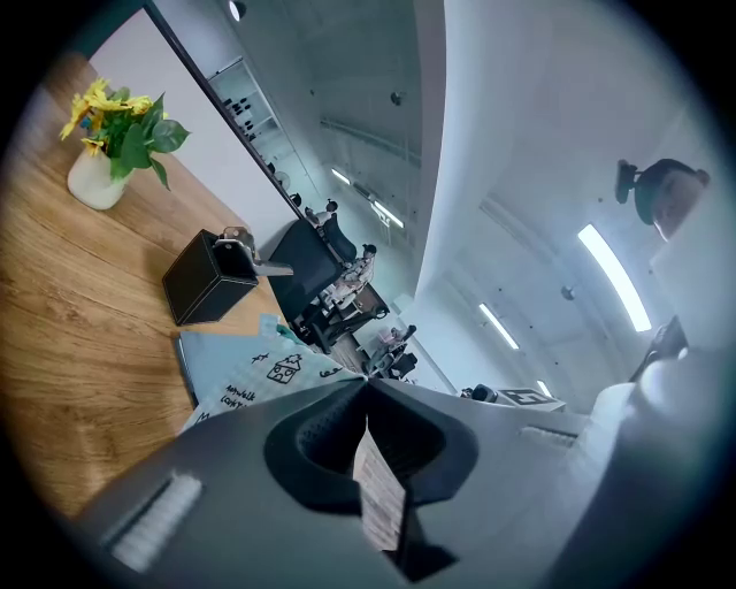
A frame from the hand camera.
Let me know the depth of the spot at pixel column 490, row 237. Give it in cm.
270.1 cm
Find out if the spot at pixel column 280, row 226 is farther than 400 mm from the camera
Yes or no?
yes
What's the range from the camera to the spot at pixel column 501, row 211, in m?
2.212 m
